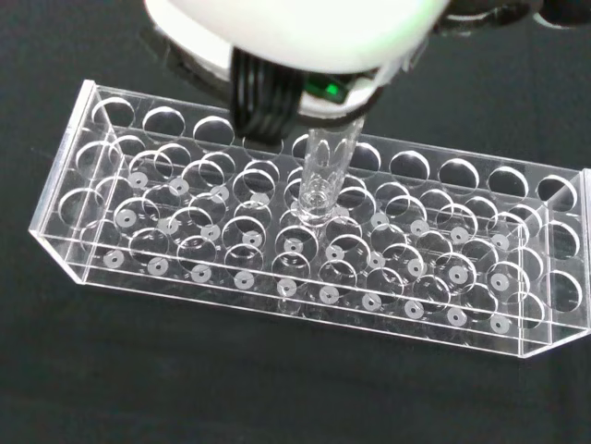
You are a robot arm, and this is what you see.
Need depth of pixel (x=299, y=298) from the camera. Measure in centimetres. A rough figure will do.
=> 31 centimetres
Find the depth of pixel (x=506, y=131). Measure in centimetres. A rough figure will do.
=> 37 centimetres
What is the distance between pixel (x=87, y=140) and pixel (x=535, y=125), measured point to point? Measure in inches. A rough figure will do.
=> 11 inches
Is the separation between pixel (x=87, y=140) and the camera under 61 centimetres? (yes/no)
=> yes
